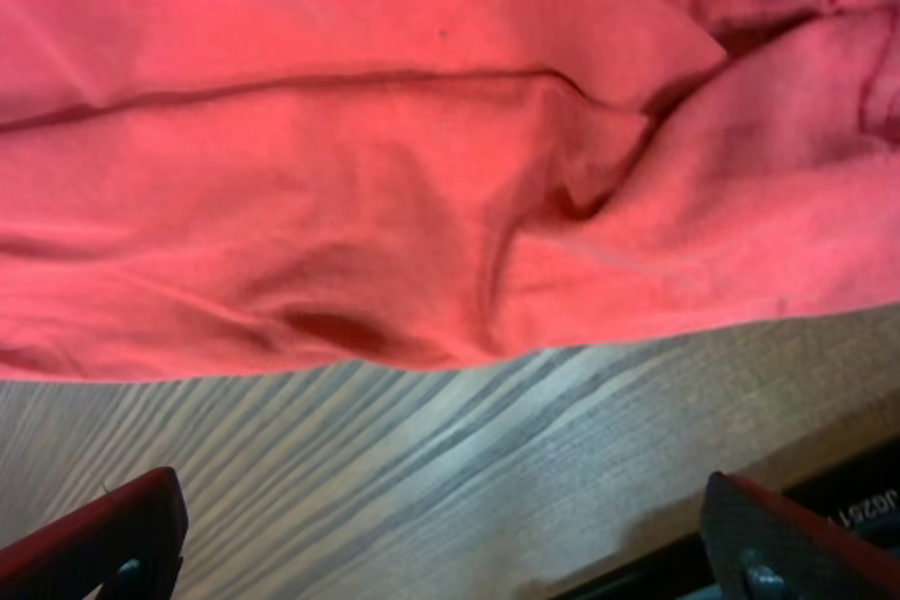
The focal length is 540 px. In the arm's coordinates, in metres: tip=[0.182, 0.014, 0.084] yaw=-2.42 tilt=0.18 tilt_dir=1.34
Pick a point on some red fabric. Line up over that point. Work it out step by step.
Red fabric: at (257, 185)
Where the gripper would land: (498, 259)
Gap right in the image ≈ -0.081 m
Gap up in the image ≈ 0.020 m
Image right, in the arm's axes = (cos(yaw), sin(yaw)) = (cos(-2.42), sin(-2.42)) = (-0.751, -0.661)
Image up, in the arm's axes = (-sin(yaw), cos(yaw)) = (0.661, -0.751)
Move = gap right · image right + gap up · image up = -0.081 · (-0.751, -0.661) + 0.020 · (0.661, -0.751) = (0.074, 0.039) m
Target = tip + move = (0.182, 0.014) + (0.074, 0.039) = (0.256, 0.053) m
Distance to move = √(0.074² + 0.039²) = 0.084 m
Already lined up (within 0.02 m)? 0.084 ≥ 0.02, so no
